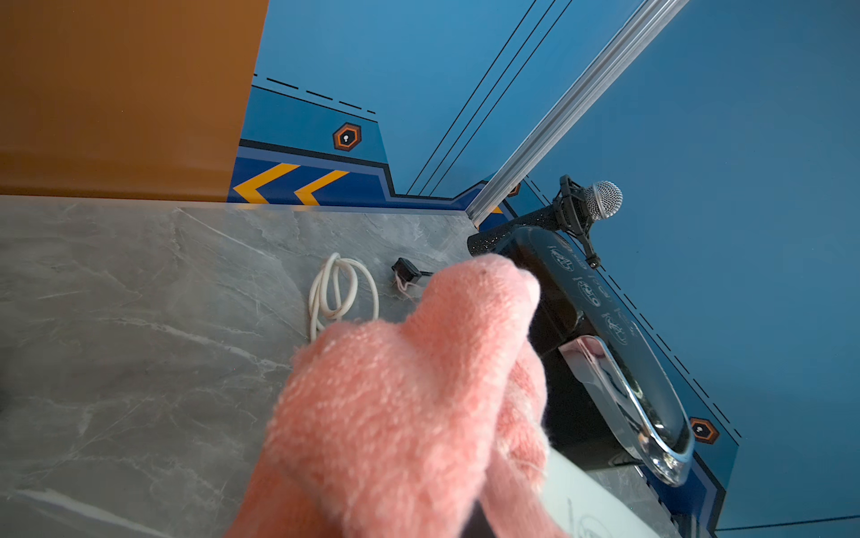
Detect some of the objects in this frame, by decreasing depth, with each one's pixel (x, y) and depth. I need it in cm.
1. black microphone: [574, 211], 41.7 cm
2. white coiled cable: [317, 300], 37.7 cm

